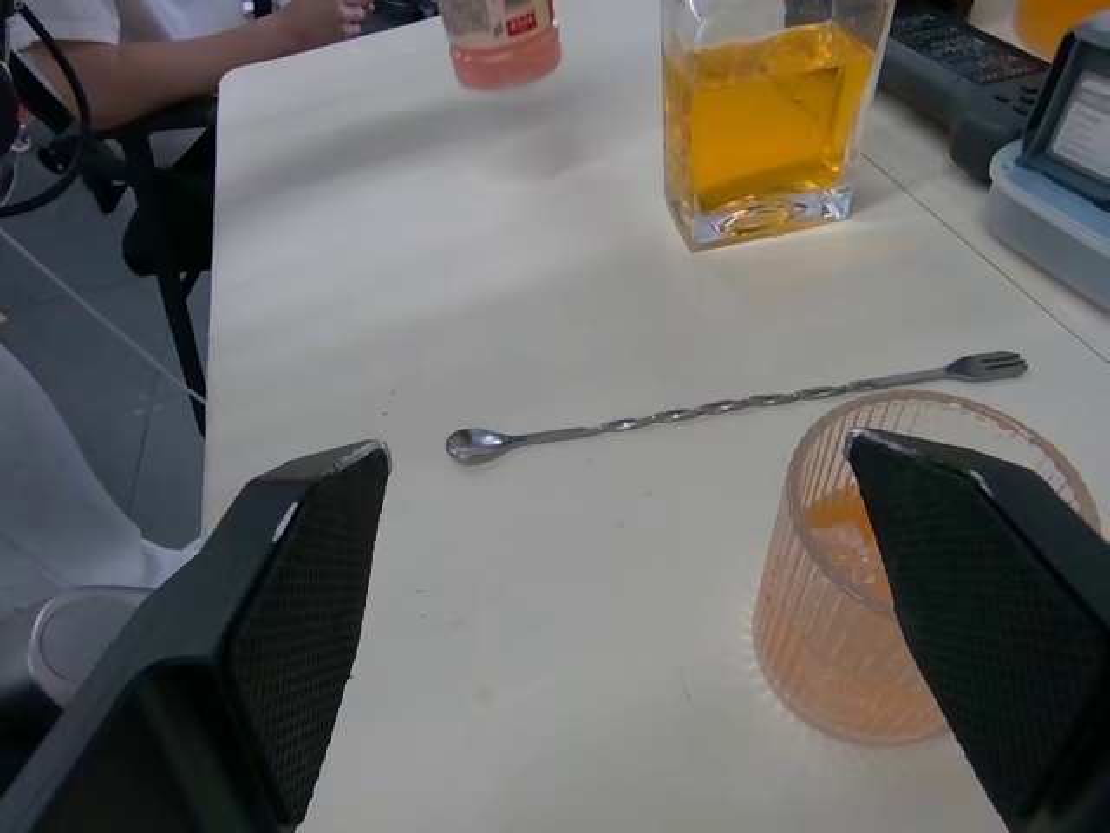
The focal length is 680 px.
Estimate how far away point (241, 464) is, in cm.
30.6
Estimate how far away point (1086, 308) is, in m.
0.30
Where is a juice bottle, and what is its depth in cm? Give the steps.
Position in the image: (503, 39)
Edge pixels: (451, 45), (559, 45)
Apparent size = 559 - 451 = 108 px
Real size ~ 5.8 cm
Distance from the camera = focal length * real size / apparent size = 680 * 5.8 / 108 = 36.5 cm
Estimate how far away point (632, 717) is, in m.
0.22
